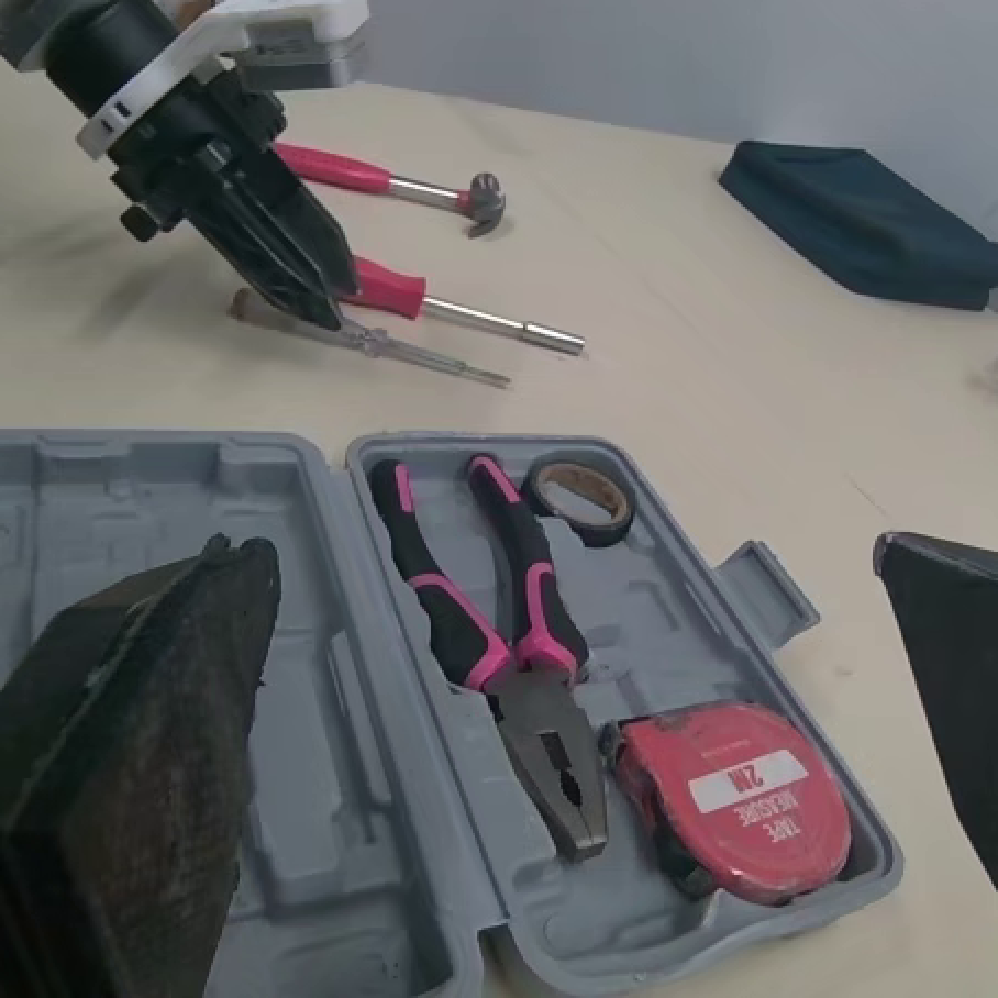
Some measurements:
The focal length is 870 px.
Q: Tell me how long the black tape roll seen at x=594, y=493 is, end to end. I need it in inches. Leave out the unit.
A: 1.8
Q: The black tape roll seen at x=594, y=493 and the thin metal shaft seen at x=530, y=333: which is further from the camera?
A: thin metal shaft
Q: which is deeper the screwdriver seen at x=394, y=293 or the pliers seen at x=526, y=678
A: screwdriver
